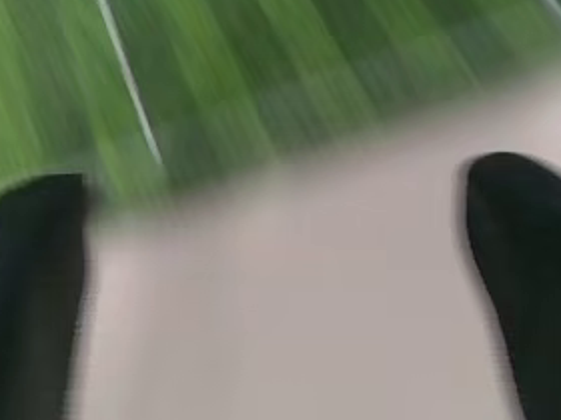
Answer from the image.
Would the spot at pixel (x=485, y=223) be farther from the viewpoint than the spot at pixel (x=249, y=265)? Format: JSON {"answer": false}
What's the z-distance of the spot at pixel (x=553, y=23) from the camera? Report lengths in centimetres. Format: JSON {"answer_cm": 19.0}
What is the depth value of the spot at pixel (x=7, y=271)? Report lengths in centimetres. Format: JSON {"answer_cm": 7.2}
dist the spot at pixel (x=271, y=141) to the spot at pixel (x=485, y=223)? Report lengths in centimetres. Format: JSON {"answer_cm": 8.8}
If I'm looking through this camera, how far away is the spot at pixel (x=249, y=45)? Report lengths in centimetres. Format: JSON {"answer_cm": 18.7}
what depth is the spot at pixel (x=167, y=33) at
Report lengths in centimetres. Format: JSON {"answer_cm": 18.9}
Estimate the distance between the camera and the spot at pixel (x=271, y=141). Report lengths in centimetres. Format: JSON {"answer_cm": 17.6}
